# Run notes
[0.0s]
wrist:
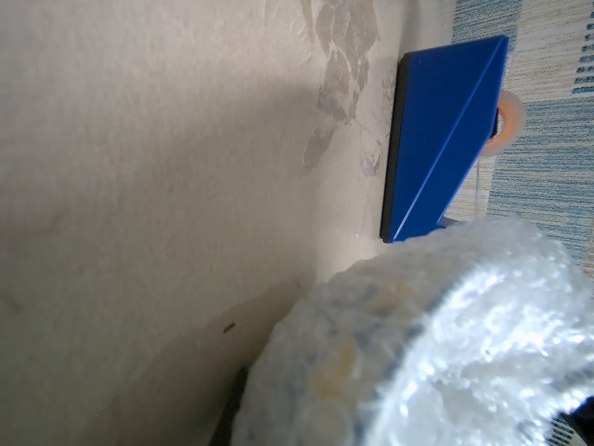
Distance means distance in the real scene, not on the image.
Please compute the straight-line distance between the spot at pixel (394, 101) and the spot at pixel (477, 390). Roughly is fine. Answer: 0.18 m.
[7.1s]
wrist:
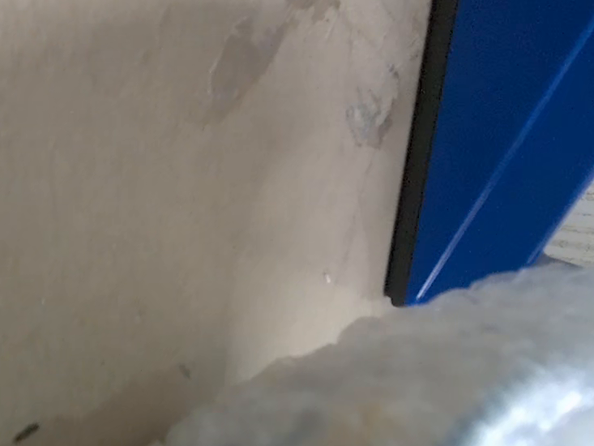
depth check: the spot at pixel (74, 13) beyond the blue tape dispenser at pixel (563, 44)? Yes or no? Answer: No.
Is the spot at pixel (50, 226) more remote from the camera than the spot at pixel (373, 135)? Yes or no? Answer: No.
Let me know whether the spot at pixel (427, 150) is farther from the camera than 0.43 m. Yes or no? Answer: No.
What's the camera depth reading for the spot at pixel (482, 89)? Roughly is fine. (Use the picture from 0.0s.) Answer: 0.20 m.
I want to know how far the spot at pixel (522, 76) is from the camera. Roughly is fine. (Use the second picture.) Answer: 0.23 m.
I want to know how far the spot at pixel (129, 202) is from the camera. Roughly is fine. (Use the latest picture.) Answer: 0.09 m.
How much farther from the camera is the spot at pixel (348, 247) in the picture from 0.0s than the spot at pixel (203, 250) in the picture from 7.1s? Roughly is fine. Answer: 0.05 m.
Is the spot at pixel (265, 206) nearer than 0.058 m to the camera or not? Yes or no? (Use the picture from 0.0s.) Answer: No.
